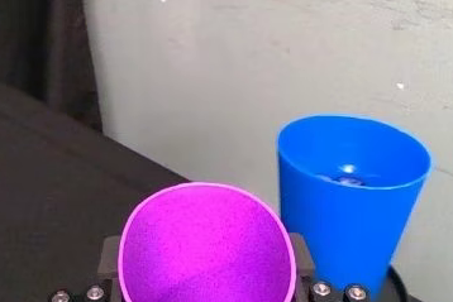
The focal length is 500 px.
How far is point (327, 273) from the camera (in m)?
0.21
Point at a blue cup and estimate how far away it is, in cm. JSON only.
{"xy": [352, 172], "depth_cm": 24.7}
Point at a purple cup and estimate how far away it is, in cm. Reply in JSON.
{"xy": [206, 258], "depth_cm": 17.2}
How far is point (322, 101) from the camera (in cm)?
67.9
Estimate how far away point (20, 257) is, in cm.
39.8
